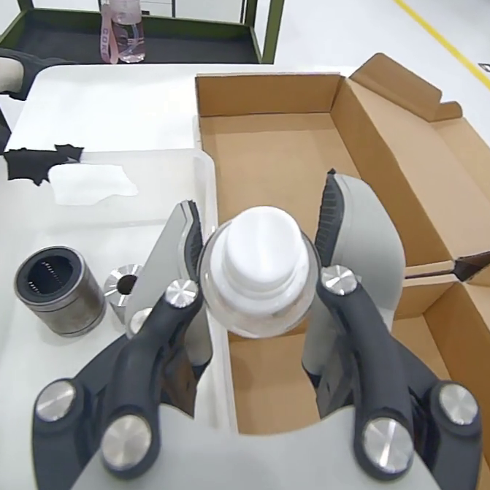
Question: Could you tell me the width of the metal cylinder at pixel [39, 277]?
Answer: about 1.9 inches

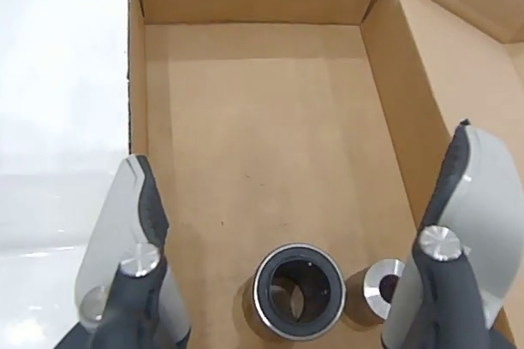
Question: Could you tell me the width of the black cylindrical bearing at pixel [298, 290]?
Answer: about 2.0 inches

